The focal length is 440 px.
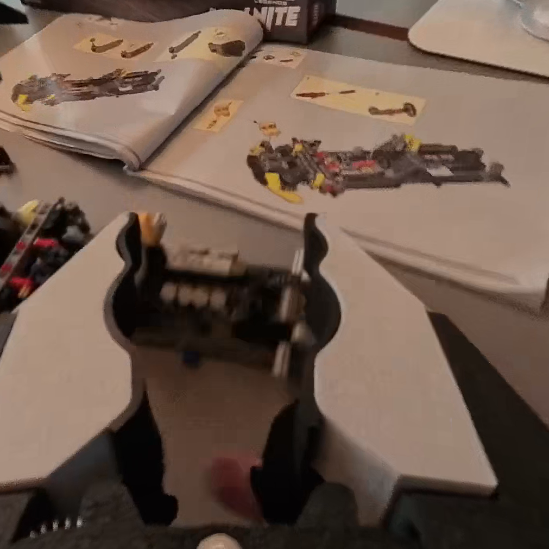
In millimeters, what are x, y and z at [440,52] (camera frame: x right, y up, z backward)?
(132, 184, -372)

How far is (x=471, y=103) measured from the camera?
1.081 feet

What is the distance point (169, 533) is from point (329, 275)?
67mm

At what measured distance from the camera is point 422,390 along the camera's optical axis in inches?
3.10

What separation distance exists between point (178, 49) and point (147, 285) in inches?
11.02

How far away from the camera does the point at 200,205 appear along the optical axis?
0.954 ft

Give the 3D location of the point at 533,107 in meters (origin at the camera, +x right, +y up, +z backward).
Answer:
(0.176, 0.117, -0.322)

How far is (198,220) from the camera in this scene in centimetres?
28.3

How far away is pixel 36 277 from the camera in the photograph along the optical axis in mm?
228

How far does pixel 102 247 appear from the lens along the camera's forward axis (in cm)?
10.9

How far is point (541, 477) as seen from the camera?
0.222 feet

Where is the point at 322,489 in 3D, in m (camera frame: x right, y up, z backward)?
(0.006, -0.029, -0.062)

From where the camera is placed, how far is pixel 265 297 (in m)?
0.22

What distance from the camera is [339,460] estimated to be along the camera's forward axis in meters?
0.07
